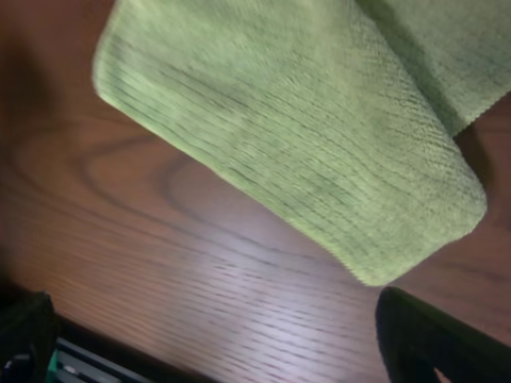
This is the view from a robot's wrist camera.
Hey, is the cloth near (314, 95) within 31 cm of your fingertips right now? Yes
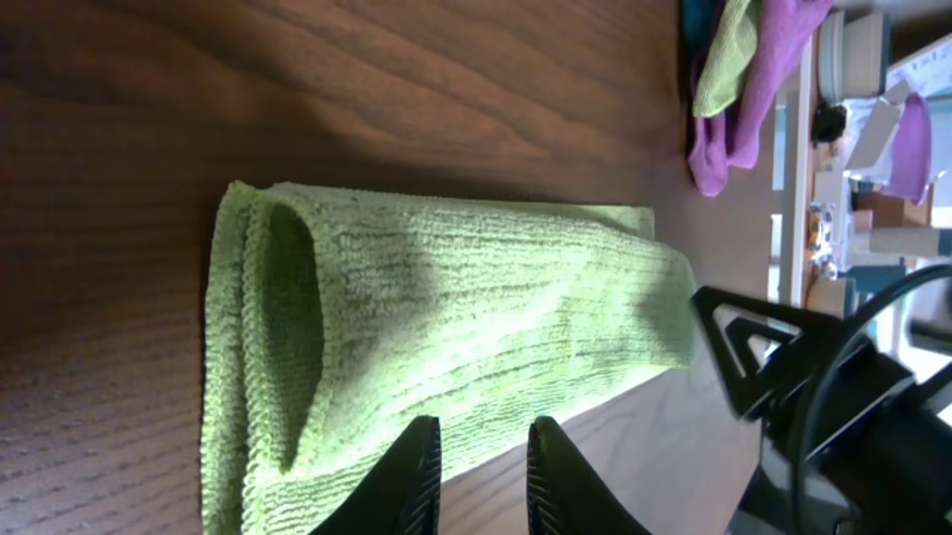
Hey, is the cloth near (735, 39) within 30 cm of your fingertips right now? No
